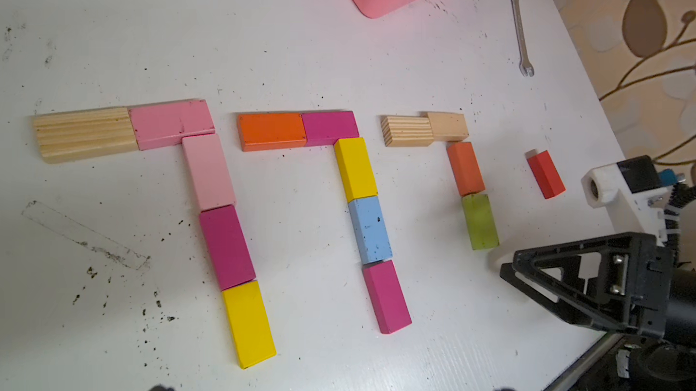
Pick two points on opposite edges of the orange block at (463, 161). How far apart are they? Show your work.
Actual size ≈ 6.1 cm
Opposite edges: (457, 142), (473, 193)
Size in pixels = √((473 − 457)² + (193 − 142)²) = 53 px
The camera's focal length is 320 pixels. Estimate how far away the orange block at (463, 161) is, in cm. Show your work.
Distance from the camera = focal length × actual size ÷ size in pixels = 320 × 6.1 ÷ 53 = 36.8 cm
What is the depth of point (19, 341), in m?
0.210
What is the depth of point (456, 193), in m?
0.391
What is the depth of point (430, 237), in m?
0.359
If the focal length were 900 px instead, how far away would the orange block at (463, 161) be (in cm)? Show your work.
Distance from the camera = focal length × actual size ÷ size in pixels = 900 × 6.1 ÷ 53 = 103.6 cm
